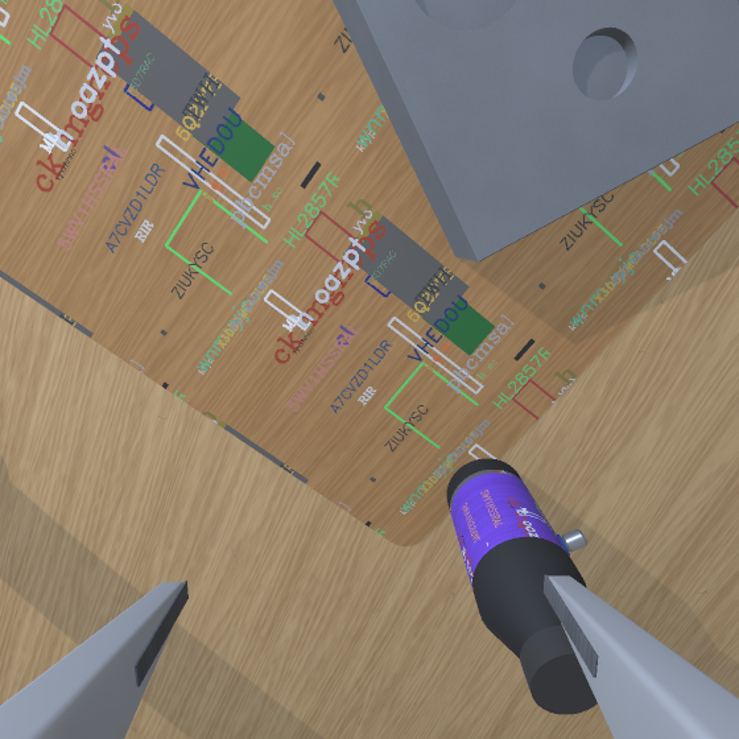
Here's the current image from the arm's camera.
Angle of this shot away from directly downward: 16°
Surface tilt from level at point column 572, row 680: 0°
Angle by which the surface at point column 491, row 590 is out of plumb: 24°
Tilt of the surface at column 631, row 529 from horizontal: 0°
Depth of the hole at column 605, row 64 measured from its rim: 0.8 cm
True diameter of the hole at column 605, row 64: 2.6 cm
